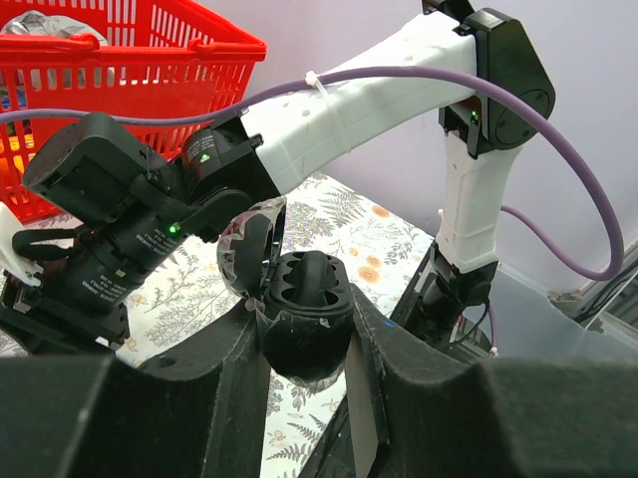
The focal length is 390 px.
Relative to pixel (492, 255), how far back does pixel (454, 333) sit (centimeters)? About 10.3cm
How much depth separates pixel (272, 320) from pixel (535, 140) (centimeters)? About 59.2cm
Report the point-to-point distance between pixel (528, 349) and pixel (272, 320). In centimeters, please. About 66.9cm
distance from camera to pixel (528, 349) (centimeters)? About 63.8cm
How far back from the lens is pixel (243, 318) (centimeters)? About 10.3cm
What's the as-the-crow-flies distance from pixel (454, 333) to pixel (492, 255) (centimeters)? About 16.1cm
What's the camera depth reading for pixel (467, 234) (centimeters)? About 46.5cm
